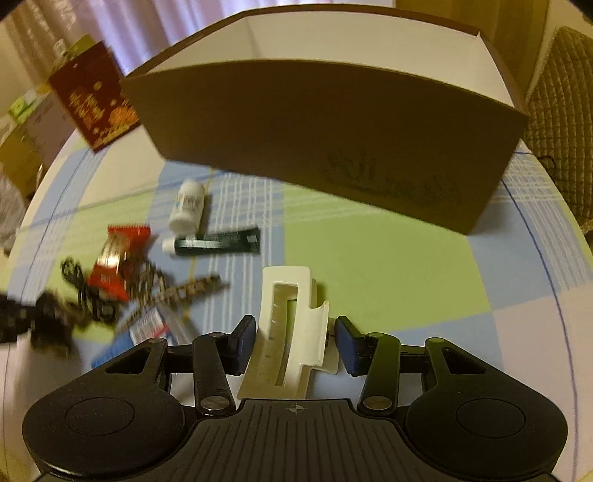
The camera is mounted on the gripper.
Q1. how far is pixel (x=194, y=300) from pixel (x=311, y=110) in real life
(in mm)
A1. 160

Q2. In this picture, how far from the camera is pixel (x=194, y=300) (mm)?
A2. 199

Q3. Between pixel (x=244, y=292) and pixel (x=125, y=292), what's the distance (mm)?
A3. 104

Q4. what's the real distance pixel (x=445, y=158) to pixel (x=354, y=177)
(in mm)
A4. 73

